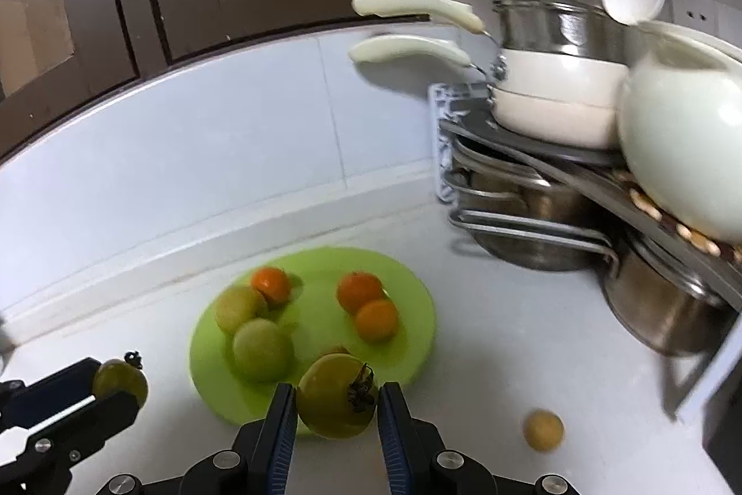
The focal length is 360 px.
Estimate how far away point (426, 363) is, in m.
0.279
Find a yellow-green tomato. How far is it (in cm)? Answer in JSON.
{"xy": [334, 395], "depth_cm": 11.3}
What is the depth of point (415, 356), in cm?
26.4
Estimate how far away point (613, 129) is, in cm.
21.6
